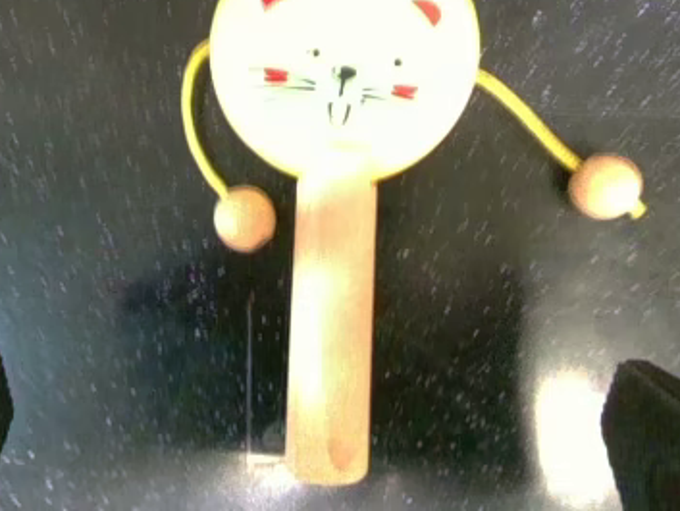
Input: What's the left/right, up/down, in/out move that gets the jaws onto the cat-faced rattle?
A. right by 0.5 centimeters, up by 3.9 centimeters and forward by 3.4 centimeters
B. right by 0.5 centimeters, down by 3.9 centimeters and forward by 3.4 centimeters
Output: A
